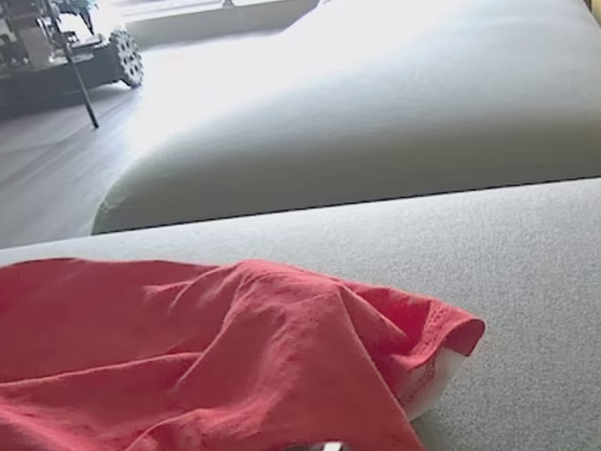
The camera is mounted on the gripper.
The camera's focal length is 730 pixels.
> how far away is pixel <28, 62> from the camera in this shot
2937 mm
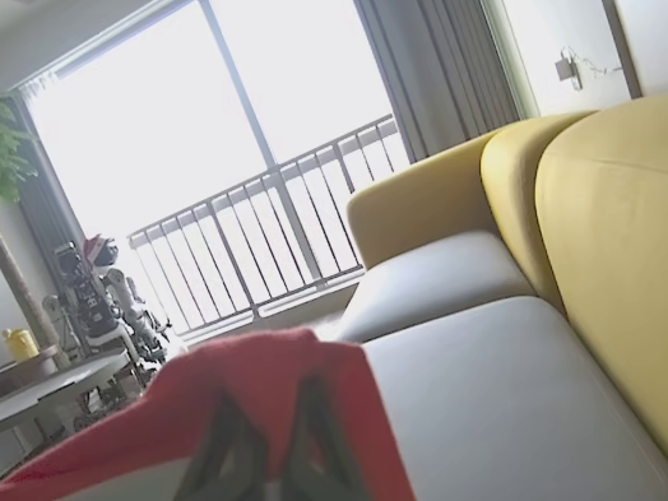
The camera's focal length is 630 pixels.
> how far away is pixel <448, 300> from the camera in this shot
1649 mm
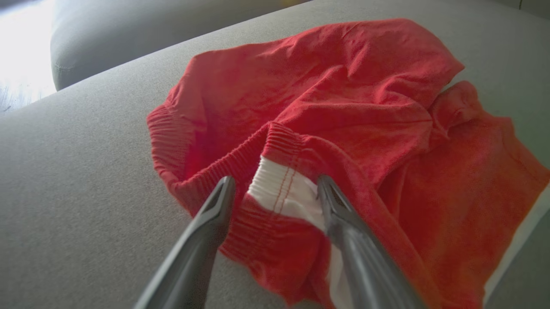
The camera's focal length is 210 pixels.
> how far away is pixel <104, 31> from the camera in this shot
415 mm
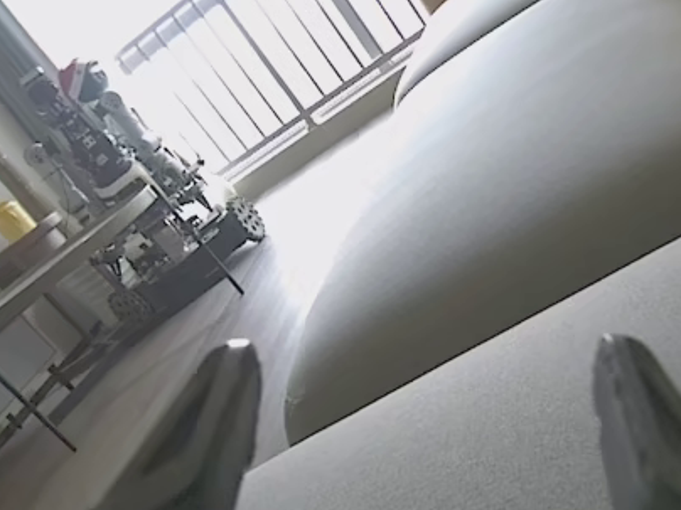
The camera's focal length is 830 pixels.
> how far away is pixel <572, 337> from the camera in this shot
446 mm
